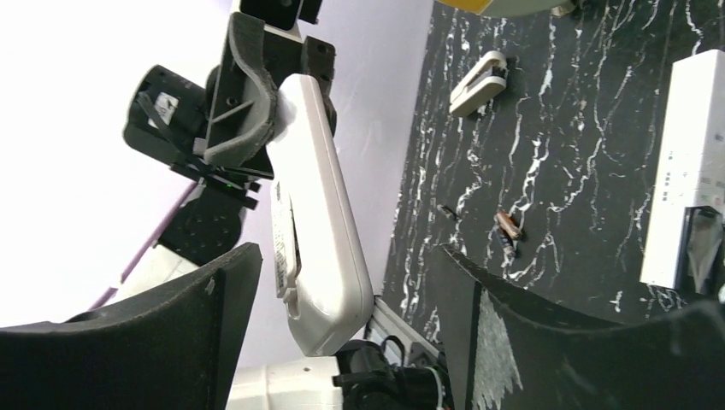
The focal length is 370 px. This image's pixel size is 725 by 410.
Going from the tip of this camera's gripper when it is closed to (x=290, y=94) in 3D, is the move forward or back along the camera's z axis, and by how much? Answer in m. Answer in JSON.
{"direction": "forward", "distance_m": 0.029}

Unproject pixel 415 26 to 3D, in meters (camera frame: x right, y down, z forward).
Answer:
(0.110, -0.389, 0.784)

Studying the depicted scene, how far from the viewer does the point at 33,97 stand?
2.029 ft

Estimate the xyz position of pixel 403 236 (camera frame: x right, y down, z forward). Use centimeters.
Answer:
(7.7, 5.2, 70.6)

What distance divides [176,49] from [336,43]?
29.9 centimetres

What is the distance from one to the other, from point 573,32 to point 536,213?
192 millimetres

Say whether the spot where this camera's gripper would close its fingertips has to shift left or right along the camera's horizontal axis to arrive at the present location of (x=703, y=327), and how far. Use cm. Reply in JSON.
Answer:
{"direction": "right", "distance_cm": 4.2}

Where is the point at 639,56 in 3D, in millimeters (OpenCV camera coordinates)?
(230, -126, 304)

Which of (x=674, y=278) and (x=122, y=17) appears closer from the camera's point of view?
(x=674, y=278)

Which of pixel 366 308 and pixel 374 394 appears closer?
pixel 366 308

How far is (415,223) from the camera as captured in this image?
26.37 inches

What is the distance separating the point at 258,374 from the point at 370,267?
1.289 feet

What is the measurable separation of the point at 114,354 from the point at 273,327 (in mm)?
722

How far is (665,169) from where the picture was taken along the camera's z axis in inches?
9.46

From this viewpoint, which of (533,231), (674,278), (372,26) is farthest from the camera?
(372,26)

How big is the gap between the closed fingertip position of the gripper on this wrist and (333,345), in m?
0.036

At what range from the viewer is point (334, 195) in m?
0.142

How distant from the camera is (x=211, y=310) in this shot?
0.101 m

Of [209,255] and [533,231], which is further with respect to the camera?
[533,231]

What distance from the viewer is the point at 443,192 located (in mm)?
587

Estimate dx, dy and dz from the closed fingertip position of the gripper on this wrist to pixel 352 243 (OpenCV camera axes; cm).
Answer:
(0.4, -0.6, -1.9)

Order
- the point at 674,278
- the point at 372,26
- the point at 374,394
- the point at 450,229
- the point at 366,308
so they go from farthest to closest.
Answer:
the point at 372,26 > the point at 450,229 > the point at 374,394 > the point at 674,278 > the point at 366,308

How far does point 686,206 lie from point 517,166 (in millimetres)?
209

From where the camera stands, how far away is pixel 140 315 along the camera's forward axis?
7.6 cm

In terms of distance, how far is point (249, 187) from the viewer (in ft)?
1.134

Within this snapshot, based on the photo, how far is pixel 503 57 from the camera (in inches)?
19.03

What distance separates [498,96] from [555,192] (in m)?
0.181
